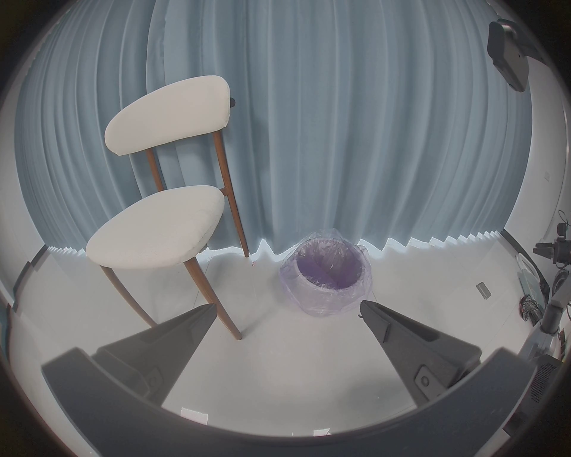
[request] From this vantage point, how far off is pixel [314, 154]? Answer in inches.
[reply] 20.8in
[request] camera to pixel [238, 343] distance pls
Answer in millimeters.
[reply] 462mm
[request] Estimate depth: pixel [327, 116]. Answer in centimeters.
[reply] 41.7cm
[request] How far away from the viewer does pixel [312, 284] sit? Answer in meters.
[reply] 0.404m
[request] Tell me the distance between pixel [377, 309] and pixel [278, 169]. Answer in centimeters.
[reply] 54.6cm
